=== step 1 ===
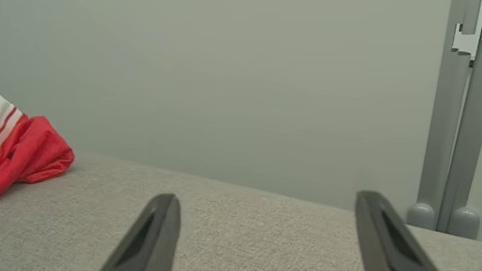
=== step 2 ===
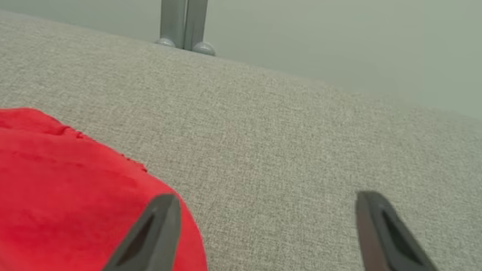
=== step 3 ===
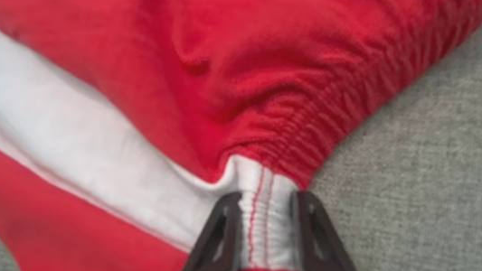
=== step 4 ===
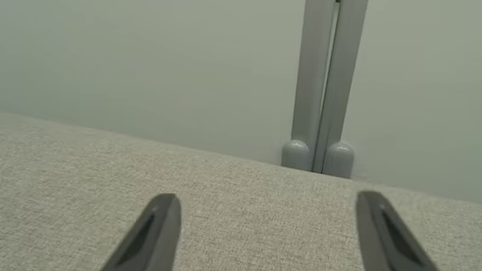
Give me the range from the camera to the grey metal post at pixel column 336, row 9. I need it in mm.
523
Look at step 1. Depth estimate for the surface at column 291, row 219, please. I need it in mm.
368
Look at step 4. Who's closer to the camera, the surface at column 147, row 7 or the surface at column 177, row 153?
surface at column 177, row 153
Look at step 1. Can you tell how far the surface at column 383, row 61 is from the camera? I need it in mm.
582
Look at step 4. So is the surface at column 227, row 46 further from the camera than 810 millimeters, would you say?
no
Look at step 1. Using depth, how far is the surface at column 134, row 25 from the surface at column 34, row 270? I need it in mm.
498
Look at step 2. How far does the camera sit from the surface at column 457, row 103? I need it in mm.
739
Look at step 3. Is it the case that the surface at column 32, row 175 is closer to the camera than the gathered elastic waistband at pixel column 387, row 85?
no
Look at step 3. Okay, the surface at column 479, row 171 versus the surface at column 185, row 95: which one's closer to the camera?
surface at column 479, row 171
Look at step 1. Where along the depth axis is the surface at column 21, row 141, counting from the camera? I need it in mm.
445
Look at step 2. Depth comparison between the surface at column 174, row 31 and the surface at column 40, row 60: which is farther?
surface at column 174, row 31
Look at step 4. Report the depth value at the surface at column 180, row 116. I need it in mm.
630
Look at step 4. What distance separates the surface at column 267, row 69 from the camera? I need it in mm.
569
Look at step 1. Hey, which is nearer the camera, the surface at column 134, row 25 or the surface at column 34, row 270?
surface at column 34, row 270
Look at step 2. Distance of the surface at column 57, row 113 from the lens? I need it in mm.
291
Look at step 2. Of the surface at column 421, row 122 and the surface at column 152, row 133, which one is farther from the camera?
surface at column 421, row 122
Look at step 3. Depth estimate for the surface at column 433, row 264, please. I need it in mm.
86
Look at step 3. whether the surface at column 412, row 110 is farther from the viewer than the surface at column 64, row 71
no
